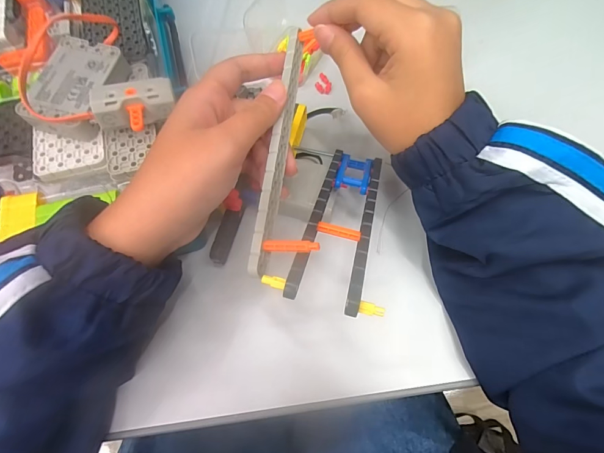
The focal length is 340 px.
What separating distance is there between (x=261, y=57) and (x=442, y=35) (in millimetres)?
111

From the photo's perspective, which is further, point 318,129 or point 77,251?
point 318,129

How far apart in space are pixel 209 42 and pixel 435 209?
0.287 metres

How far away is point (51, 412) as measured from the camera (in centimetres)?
18.0

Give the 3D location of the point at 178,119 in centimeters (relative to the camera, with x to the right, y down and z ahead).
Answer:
(-6.7, -5.8, 18.5)

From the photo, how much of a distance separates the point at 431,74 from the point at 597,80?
1.180ft

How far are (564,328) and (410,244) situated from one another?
4.39 inches

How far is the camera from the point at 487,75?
0.482 meters

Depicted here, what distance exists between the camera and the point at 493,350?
0.217 m

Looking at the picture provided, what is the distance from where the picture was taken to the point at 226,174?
0.189 meters

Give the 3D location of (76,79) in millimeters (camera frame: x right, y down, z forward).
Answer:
(-167, -109, 253)

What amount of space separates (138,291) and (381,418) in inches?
10.84

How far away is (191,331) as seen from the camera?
247mm

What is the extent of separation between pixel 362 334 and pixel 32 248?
206 millimetres

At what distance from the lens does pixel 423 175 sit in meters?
0.214

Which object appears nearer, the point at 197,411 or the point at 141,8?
the point at 197,411

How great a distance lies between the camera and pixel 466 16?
50.2cm

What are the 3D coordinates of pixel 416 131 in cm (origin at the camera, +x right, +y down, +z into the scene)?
(6.8, -5.6, 20.3)

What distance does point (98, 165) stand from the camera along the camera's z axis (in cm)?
25.2

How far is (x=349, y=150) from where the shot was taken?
310 mm

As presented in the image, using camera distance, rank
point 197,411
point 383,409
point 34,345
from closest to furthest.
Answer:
point 34,345
point 197,411
point 383,409

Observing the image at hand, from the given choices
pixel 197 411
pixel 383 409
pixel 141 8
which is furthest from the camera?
pixel 383 409

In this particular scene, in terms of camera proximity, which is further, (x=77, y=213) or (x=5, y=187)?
(x=5, y=187)
